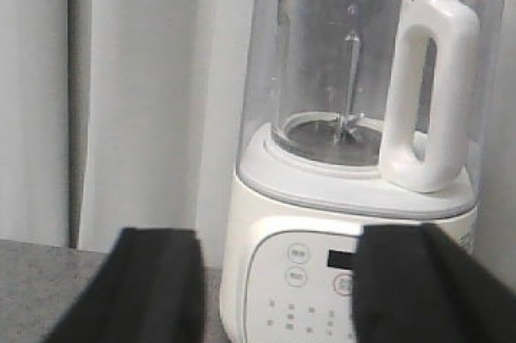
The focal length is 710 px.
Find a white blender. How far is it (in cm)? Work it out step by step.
Location: (408, 115)
Edges: (240, 144), (478, 173)
Apparent size = sqrt((478 - 240)**2 + (173 - 144)**2) = 240 px
Actual size ~ 20.1 cm
Distance from the camera = focal length * actual size / apparent size = 710 * 20.1 / 240 = 59.5 cm
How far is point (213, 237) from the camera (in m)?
0.746
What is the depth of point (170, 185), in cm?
75.1
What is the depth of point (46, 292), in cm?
69.0
